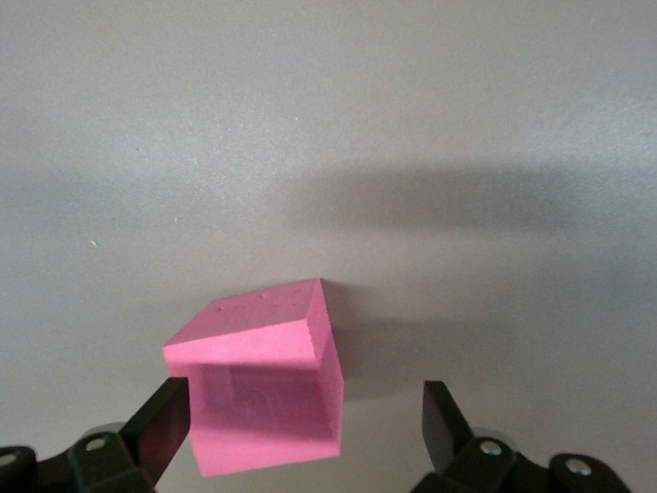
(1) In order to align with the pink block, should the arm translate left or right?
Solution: left
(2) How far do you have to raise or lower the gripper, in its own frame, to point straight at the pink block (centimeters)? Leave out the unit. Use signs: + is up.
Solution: 2.3
